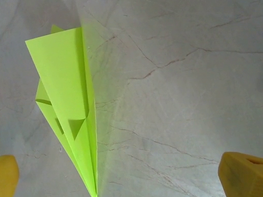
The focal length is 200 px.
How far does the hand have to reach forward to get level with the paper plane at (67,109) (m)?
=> 0.103 metres
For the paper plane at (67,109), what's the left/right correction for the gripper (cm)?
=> left: 4.8 centimetres
